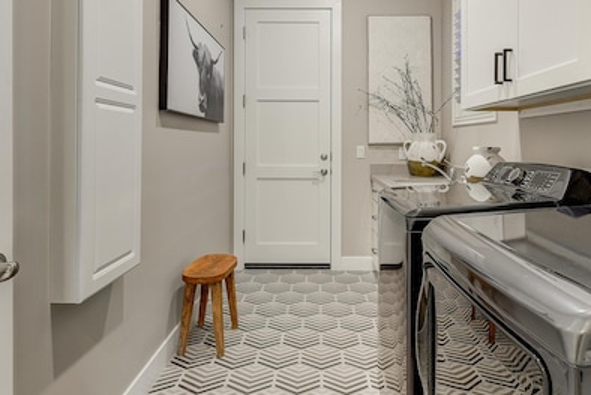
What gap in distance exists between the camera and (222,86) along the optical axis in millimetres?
3331

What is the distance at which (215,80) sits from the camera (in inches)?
122

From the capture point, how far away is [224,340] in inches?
103

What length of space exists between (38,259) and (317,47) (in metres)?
3.06

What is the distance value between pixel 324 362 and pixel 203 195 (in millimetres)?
1318

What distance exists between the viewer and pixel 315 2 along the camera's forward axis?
12.5 ft

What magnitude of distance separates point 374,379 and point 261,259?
199cm

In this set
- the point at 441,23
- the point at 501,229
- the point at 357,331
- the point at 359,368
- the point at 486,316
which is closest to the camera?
the point at 486,316

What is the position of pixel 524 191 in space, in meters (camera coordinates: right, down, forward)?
(0.83, -0.02, 1.66)

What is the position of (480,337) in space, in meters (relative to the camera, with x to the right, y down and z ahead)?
(0.32, 0.24, 0.82)

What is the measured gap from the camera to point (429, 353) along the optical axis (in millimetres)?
1151

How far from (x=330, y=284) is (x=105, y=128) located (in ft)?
8.15

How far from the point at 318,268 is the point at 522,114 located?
233cm

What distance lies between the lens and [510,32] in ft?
5.04

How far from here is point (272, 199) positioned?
405 centimetres

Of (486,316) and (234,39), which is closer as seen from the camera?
(486,316)

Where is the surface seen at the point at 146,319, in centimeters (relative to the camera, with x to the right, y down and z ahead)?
(-65, 53, 217)

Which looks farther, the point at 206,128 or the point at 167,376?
the point at 206,128

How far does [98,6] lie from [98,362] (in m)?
1.18

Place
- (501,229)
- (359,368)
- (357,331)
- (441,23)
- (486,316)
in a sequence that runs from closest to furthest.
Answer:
(486,316), (501,229), (359,368), (357,331), (441,23)

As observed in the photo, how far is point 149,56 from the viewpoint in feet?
6.90

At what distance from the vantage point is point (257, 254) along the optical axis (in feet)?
13.4

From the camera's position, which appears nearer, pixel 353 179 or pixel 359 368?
pixel 359 368
